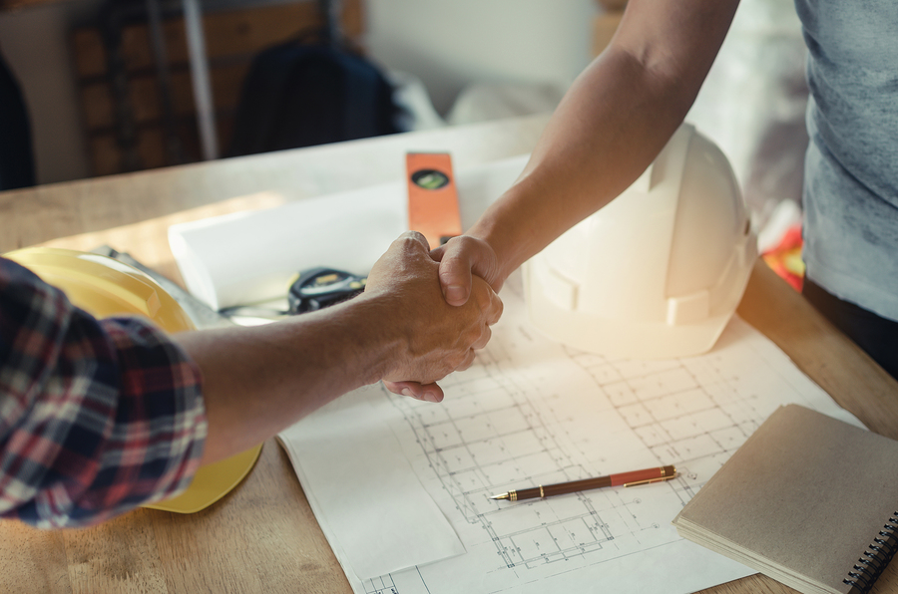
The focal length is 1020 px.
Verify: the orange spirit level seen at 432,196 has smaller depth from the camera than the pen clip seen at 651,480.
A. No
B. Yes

A

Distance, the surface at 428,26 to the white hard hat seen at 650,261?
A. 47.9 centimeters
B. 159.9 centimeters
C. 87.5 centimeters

B

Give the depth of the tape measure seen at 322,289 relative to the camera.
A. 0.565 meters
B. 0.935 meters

B

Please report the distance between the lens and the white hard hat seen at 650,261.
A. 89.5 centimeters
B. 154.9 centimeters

A

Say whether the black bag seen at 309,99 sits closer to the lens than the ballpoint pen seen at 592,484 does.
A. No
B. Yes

A

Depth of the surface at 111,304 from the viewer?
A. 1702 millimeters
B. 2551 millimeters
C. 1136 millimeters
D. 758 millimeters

D

